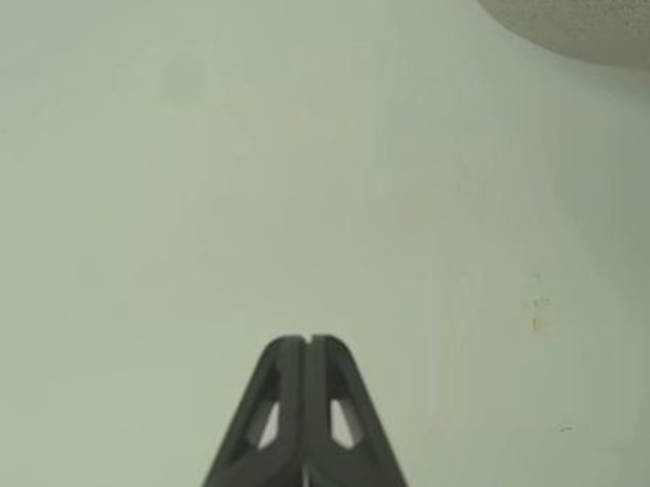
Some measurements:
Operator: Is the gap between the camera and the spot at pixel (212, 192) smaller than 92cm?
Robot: yes
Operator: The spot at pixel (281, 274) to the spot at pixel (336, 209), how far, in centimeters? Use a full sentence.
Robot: The real-world distance between the spot at pixel (281, 274) and the spot at pixel (336, 209) is approximately 7.2cm.
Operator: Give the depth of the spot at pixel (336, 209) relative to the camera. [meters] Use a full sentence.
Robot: The distance between the lens and the spot at pixel (336, 209) is 0.584m.
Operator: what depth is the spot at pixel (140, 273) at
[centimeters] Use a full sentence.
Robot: Seen from the camera, the spot at pixel (140, 273) lies at a depth of 57.8cm.
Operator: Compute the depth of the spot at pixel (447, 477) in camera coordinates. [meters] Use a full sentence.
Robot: The spot at pixel (447, 477) is at a depth of 0.684m.
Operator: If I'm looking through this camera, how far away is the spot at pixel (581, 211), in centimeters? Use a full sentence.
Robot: The spot at pixel (581, 211) has a depth from the camera of 61.3cm.
